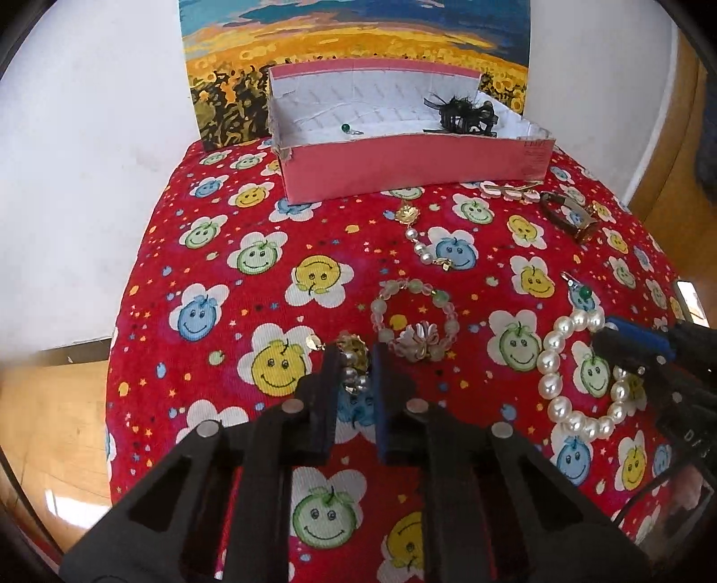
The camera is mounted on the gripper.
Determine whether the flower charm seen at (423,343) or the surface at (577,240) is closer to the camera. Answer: the flower charm seen at (423,343)
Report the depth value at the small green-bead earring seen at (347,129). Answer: 27.8 cm
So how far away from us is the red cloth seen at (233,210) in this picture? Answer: 19.5 cm
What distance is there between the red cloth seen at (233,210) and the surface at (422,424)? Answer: 19.6 cm
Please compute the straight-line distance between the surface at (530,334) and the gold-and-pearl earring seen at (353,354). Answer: 9.9 cm
